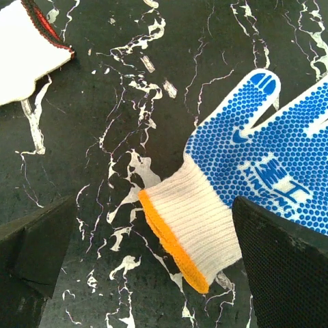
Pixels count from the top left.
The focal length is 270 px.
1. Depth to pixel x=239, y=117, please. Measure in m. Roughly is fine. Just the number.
0.21
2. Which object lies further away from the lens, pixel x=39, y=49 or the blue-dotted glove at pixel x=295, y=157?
pixel x=39, y=49
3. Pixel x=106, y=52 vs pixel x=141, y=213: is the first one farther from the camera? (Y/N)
Y.
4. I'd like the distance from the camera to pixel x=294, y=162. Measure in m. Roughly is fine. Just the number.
0.20
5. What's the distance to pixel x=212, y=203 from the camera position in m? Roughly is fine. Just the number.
0.18
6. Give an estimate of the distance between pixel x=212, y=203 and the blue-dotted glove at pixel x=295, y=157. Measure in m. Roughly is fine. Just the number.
0.07
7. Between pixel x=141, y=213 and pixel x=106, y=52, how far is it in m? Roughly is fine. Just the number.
0.15
